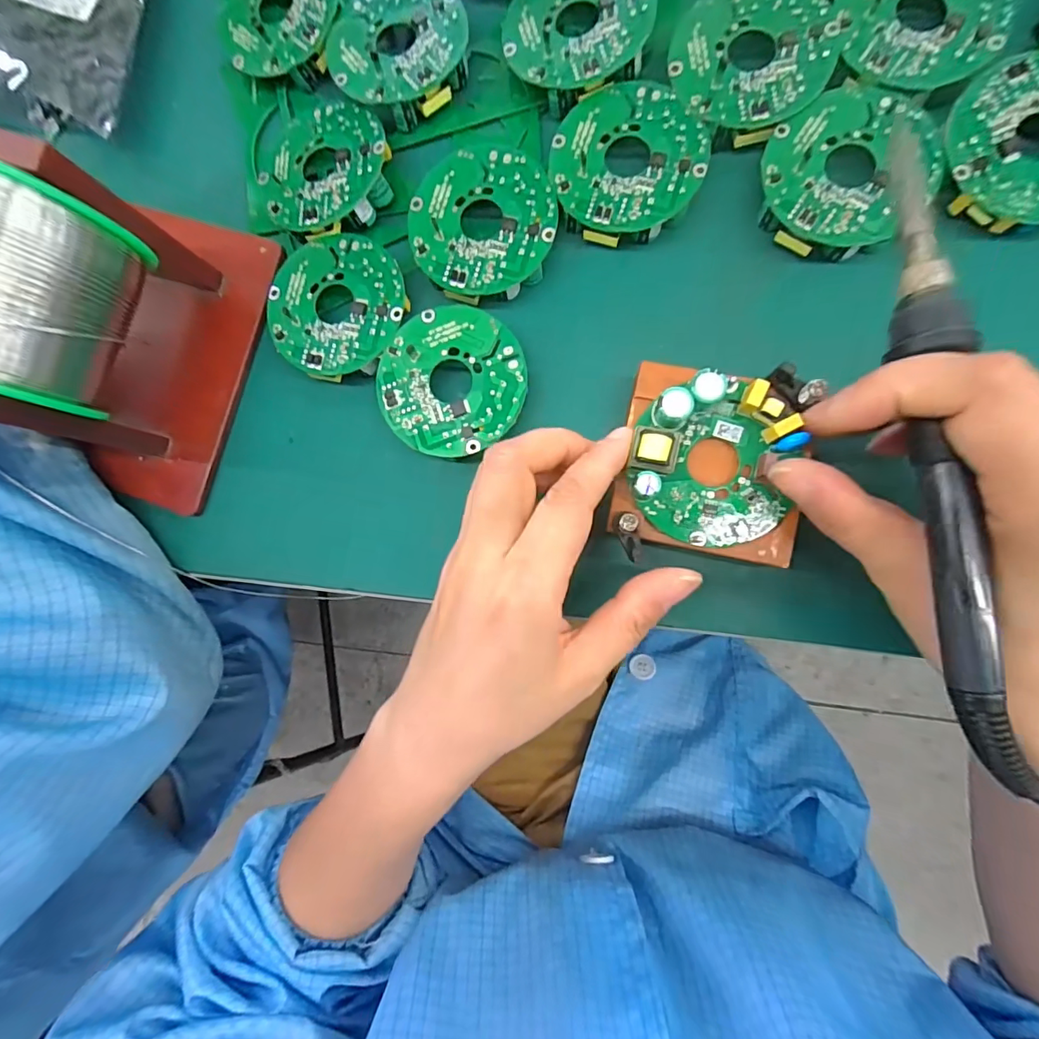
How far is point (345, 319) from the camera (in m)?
0.22
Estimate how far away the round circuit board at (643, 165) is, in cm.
21.1
